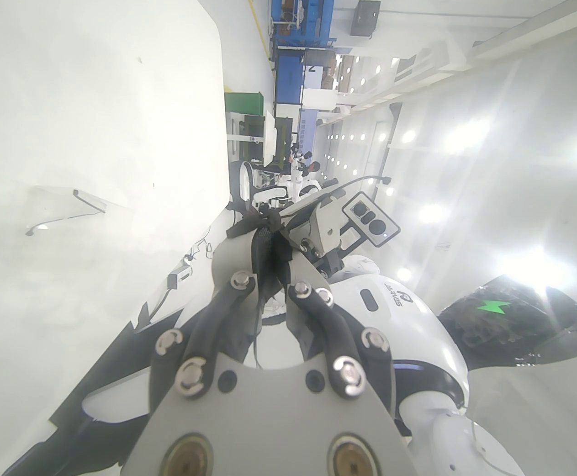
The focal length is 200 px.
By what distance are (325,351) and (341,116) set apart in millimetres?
7827

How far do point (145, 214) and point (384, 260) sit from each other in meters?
6.456

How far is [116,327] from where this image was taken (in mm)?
331

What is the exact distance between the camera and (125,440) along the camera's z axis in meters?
0.653

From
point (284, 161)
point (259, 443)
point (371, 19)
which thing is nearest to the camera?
point (259, 443)

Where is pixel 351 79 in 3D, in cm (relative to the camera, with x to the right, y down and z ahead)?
(176.8, -455.8, 592.5)

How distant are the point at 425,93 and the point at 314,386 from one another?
6.793 meters

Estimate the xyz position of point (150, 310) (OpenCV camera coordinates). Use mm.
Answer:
(-997, 521, 1410)

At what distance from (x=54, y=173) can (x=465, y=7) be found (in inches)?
253.88

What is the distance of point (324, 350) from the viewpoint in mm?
71

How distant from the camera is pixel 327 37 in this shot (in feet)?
14.611

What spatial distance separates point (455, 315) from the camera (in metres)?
0.525

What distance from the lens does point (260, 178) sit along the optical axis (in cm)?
425.5

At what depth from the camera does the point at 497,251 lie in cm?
394.6

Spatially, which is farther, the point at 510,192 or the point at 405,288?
the point at 510,192

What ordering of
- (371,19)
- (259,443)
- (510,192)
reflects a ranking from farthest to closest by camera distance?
(371,19), (510,192), (259,443)

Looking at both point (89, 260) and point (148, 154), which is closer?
point (89, 260)

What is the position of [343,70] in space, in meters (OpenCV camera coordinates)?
(1.513, -4.719, 5.784)

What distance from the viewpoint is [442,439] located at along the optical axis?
0.311 meters

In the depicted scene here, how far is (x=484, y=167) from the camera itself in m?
4.079

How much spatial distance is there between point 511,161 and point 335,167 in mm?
4213

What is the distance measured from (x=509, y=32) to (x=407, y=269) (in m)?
4.683

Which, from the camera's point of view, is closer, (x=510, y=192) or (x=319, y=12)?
(x=510, y=192)
